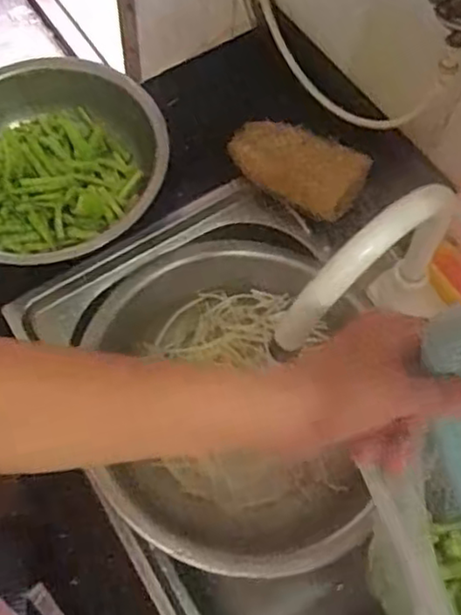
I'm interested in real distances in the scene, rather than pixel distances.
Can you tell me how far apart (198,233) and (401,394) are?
43.3 centimetres

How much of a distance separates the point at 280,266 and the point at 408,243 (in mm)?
143

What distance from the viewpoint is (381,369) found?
0.36m

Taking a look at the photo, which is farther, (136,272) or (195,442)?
(136,272)

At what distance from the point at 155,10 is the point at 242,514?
1.05m

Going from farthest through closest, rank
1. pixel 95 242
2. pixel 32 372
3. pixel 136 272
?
pixel 136 272 → pixel 95 242 → pixel 32 372

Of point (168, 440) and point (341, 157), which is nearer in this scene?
point (168, 440)

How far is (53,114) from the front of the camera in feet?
2.52

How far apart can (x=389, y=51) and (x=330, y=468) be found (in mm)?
711

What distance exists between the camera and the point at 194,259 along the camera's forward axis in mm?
727

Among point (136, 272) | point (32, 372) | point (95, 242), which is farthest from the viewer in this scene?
point (136, 272)

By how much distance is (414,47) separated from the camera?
3.419ft

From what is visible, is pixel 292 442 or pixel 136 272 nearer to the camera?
pixel 292 442

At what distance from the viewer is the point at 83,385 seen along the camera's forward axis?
1.182ft

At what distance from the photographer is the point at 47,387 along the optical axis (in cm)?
36.0

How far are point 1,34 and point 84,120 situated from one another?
1143mm

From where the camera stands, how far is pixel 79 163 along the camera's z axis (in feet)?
2.40

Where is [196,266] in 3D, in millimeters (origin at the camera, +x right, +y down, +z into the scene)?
(-39, -46, 732)

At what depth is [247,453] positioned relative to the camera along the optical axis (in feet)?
2.27

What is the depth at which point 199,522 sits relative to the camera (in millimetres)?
677

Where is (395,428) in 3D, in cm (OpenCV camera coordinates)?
(9.2, 6.8, 38.6)

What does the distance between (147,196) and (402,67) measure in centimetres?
59.2

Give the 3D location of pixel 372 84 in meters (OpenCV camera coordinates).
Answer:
(0.241, -0.381, 1.125)
